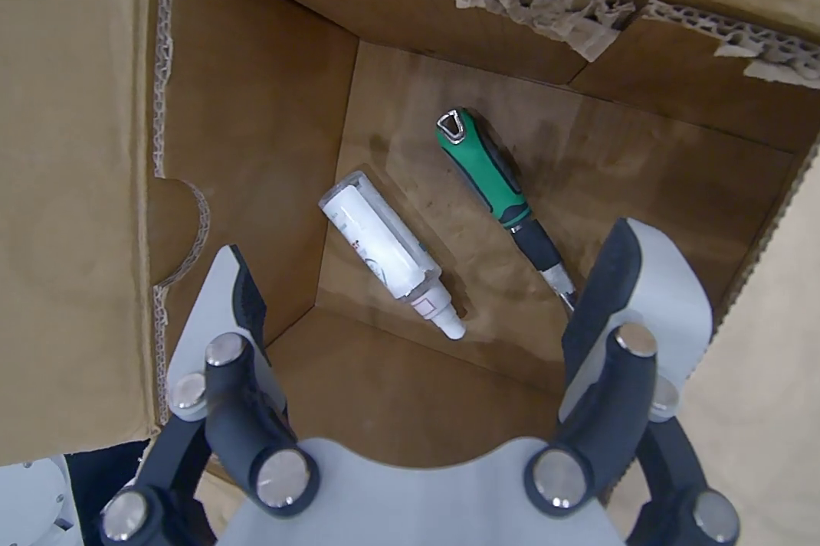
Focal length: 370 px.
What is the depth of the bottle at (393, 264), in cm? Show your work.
Real size: about 4.0 cm
Endpoints: (378, 277), (420, 243)
Apparent size = sqrt((420 - 378)^2 + (277 - 243)^2) = 54 px
Distance = focal length * real size / apparent size = 370 * 4.0 / 54 = 27.4 cm
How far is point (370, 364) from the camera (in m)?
0.304
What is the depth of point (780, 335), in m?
0.247
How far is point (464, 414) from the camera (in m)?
0.279
